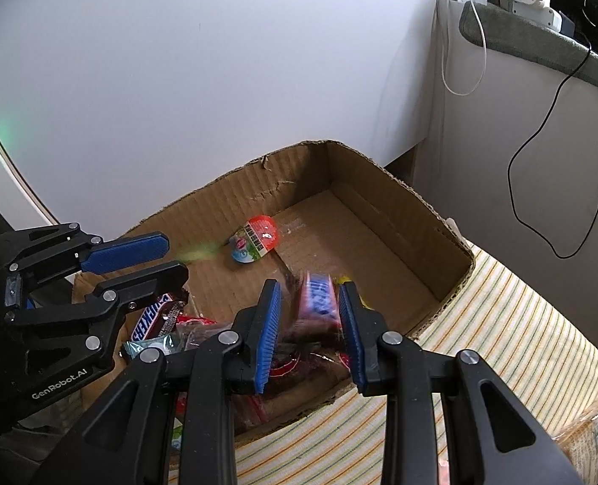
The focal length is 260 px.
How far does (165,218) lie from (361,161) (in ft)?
0.527

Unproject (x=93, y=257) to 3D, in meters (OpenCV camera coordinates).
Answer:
(-0.118, 0.012, 0.116)

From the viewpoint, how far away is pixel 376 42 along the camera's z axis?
263 mm

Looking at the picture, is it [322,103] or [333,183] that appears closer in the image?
[333,183]

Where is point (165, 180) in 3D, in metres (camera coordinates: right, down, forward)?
(-0.133, -0.059, 0.230)

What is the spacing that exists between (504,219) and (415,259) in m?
0.386

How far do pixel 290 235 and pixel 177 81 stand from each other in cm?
17.1

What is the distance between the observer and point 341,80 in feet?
0.913

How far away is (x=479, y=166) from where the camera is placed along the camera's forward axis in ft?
1.290

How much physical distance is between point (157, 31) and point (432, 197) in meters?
0.611

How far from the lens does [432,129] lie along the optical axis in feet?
1.493

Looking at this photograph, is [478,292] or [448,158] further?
[448,158]

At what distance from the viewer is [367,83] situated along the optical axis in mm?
304

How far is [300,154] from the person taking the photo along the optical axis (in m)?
0.214

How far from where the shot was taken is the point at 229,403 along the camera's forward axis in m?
0.058

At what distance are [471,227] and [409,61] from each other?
37.0cm

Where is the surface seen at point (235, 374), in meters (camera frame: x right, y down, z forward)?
(-0.019, 0.039, 0.069)

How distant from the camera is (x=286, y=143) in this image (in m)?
0.296

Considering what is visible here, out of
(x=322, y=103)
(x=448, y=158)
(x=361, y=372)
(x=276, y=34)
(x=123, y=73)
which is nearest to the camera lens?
(x=361, y=372)

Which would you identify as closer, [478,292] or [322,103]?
[478,292]

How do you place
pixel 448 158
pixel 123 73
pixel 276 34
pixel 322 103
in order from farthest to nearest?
pixel 448 158
pixel 322 103
pixel 276 34
pixel 123 73

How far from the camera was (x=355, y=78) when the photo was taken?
287mm

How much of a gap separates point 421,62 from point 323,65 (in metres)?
0.222
